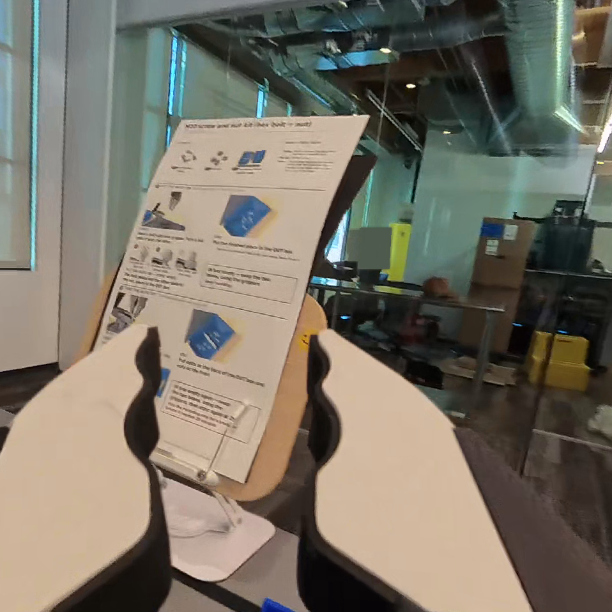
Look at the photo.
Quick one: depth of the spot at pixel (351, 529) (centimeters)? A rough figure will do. The spot at pixel (351, 529) sits about 7 centimeters away.
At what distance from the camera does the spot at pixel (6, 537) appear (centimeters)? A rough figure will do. The depth is 6 centimeters.
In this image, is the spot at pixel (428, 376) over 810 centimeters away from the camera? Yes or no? No.
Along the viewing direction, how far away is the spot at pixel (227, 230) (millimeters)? 622 millimeters or so.
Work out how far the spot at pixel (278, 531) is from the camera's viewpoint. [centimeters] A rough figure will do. It's roughly 69 centimeters from the lens.
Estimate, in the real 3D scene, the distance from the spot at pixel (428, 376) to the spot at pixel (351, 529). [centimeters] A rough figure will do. Close to 467 centimeters.
